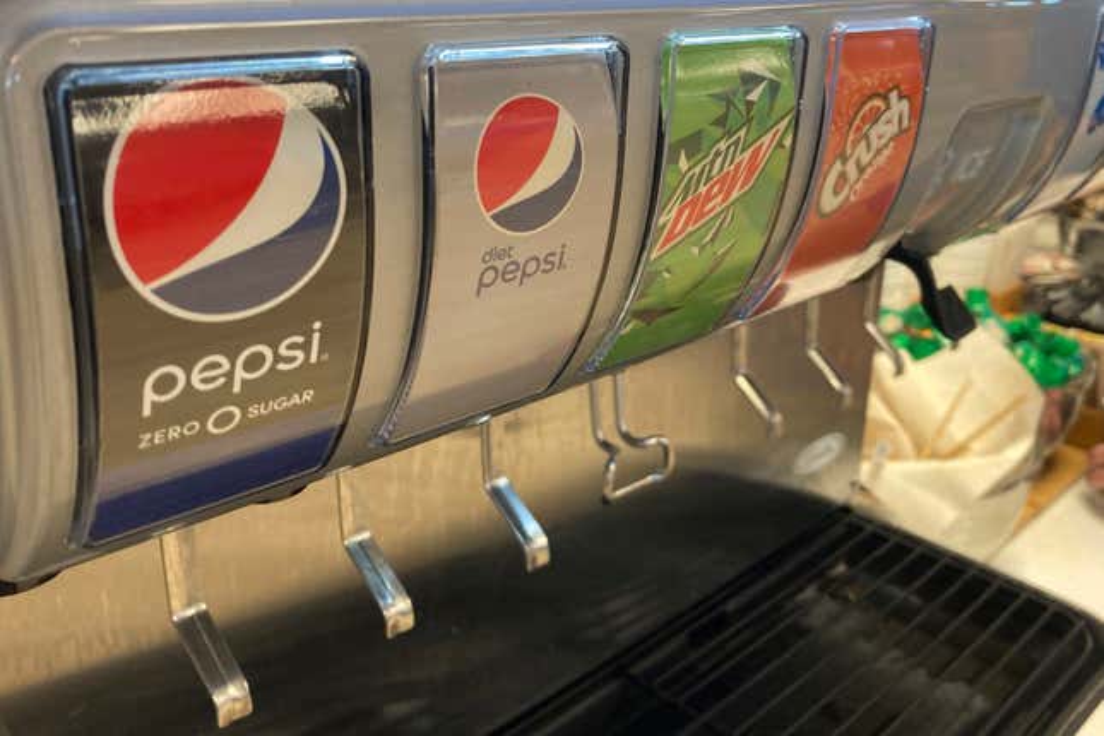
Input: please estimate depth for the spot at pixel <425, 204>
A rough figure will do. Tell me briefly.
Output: About 51 cm from the camera.
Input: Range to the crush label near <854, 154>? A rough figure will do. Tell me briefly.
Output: Around 68 cm.
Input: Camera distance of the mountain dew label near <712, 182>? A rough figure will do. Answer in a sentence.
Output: It's 61 cm away.
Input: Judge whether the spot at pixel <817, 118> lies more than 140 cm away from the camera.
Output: no
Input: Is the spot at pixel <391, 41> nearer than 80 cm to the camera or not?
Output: yes
